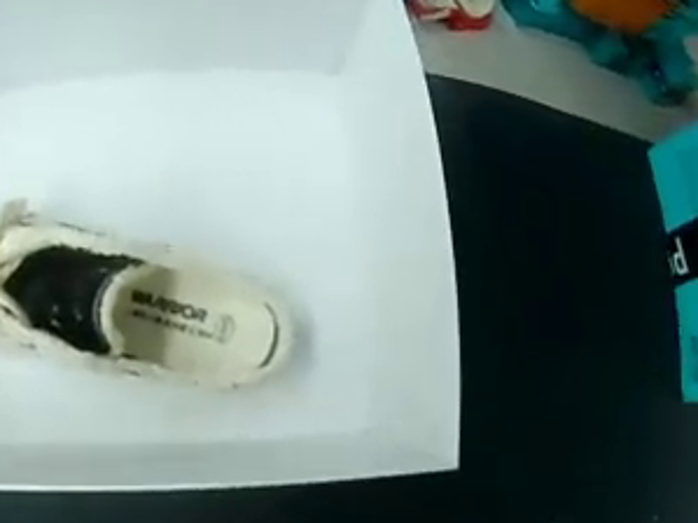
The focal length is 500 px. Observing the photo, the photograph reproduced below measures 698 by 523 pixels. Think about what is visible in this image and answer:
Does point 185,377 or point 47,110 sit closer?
point 185,377

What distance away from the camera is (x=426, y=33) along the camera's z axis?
1.413m

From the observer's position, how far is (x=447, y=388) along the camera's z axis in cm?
22.6

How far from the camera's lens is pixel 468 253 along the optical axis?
402mm

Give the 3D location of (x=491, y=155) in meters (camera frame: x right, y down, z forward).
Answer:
(0.133, -0.100, 0.434)

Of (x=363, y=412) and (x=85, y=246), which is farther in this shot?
(x=363, y=412)

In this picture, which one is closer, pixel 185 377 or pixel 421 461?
pixel 421 461

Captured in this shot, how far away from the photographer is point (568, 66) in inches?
62.68

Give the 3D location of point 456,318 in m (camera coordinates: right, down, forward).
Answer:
(0.051, 0.025, 0.228)

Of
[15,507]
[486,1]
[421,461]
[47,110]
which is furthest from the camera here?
[486,1]

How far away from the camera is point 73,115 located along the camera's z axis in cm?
33.7

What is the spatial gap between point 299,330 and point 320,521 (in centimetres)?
14.0

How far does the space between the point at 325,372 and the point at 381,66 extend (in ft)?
0.698

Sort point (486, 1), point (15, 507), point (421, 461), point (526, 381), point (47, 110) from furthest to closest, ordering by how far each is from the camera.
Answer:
point (486, 1) → point (526, 381) → point (47, 110) → point (15, 507) → point (421, 461)

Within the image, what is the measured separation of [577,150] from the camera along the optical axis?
473 mm

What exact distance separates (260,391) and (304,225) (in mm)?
125

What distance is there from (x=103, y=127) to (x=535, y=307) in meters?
0.380

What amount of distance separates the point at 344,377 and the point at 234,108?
22.1cm

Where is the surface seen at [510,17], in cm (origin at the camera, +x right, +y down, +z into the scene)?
(62.4, -88.7, 156.1)

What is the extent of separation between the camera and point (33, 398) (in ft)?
0.928

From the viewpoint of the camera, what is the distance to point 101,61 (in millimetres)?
332

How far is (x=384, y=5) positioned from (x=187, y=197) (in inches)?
7.66

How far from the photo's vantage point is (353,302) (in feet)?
1.185
